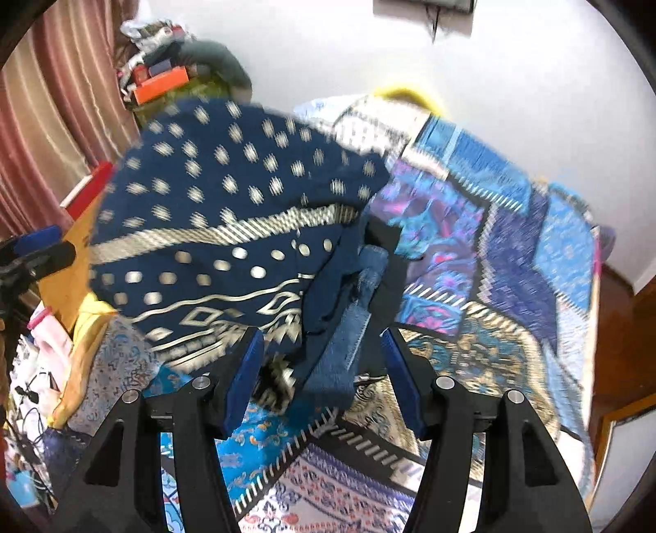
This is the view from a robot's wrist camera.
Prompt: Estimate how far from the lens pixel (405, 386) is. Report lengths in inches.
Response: 3.1

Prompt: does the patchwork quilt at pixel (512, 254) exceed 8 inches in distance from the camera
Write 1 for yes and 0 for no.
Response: 1

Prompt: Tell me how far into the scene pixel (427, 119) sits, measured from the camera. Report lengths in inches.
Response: 14.4

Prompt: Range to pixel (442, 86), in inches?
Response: 31.4

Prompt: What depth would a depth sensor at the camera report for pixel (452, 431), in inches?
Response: 2.0

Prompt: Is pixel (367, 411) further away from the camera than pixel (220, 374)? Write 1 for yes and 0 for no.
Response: 1

